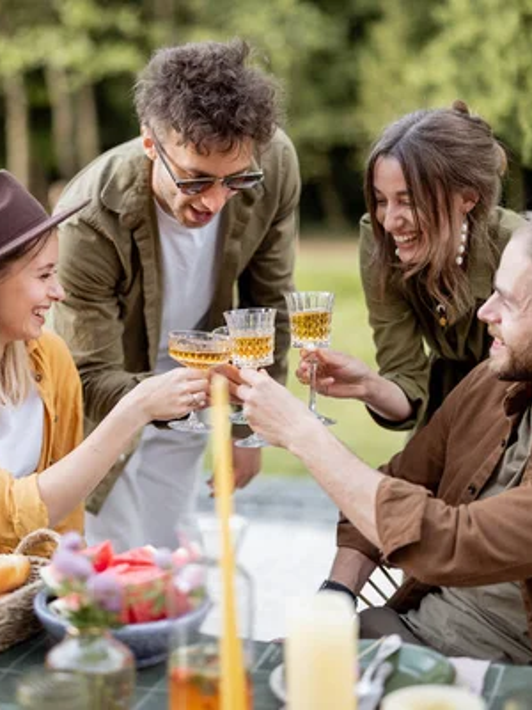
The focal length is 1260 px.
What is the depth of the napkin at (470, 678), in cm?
177.6
